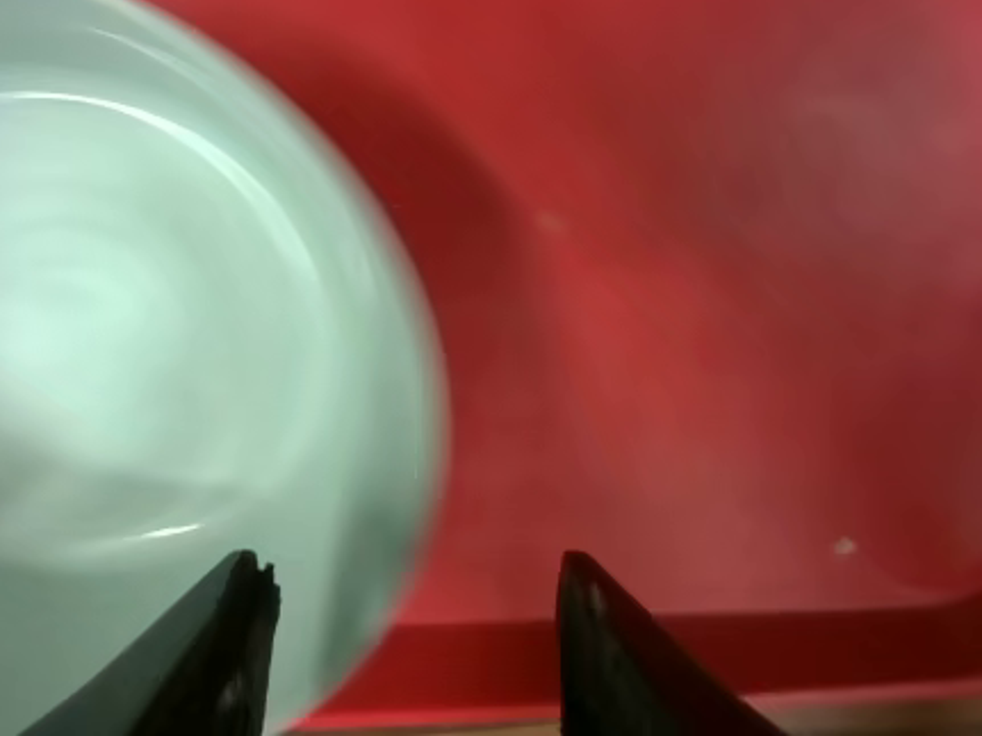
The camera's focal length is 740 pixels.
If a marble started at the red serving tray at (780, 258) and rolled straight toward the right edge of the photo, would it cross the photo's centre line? no
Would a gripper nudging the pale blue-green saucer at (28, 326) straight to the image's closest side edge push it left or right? left
